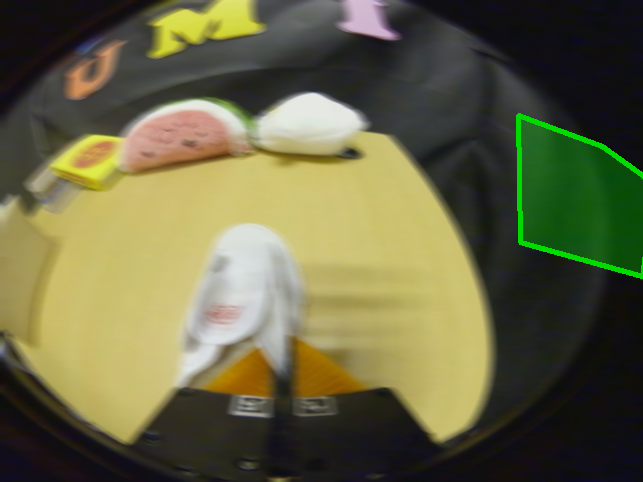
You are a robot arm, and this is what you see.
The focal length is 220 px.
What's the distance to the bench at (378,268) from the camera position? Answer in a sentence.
It's roughly 0.229 metres from the lens.
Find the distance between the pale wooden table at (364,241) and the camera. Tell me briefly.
Close to 0.253 metres.
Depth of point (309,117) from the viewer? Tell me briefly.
Maybe 0.289 metres.
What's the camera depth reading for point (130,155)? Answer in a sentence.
The camera is 0.260 metres from point (130,155).
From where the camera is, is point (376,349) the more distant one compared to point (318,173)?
no
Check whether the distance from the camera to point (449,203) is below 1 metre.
yes
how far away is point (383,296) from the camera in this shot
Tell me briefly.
0.205 metres or so.
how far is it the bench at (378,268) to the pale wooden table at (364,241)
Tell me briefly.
~0.042 metres
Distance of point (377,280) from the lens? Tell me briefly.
0.218 metres.
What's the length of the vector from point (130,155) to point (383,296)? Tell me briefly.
Around 0.506 metres.
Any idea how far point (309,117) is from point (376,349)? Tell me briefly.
Estimated: 0.363 metres.
